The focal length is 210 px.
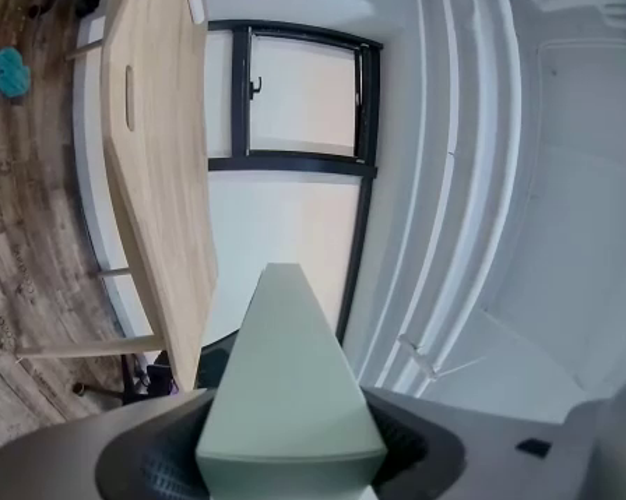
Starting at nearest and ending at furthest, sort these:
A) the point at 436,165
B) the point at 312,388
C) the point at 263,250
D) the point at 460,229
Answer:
the point at 312,388
the point at 460,229
the point at 436,165
the point at 263,250

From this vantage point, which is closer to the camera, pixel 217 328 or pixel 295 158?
pixel 295 158

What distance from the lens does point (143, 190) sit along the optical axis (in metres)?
0.300

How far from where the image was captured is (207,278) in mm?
778

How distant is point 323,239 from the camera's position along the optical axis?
4.987 ft

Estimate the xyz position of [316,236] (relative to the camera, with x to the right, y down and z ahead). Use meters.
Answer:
(0.025, -0.094, 1.499)

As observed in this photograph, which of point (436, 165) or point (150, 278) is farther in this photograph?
point (436, 165)

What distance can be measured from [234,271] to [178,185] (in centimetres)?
98.8

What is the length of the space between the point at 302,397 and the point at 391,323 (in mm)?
1647

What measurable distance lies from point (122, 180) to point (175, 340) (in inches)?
13.55

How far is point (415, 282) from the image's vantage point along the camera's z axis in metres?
1.351

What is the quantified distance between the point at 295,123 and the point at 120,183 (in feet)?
3.863

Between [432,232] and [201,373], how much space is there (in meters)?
1.654

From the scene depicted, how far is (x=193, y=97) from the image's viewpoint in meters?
0.587

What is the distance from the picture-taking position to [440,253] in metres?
1.127

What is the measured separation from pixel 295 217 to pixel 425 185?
821 millimetres

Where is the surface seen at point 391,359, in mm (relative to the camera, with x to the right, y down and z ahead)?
(639, 827, 1481)

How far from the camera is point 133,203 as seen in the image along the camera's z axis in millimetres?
270

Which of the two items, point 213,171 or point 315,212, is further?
point 315,212

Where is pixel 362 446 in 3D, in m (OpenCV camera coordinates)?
(0.022, 0.072, 0.059)

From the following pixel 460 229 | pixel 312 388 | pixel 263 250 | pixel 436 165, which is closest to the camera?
pixel 312 388

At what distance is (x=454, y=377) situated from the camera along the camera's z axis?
180.6 cm

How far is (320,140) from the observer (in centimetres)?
127.8
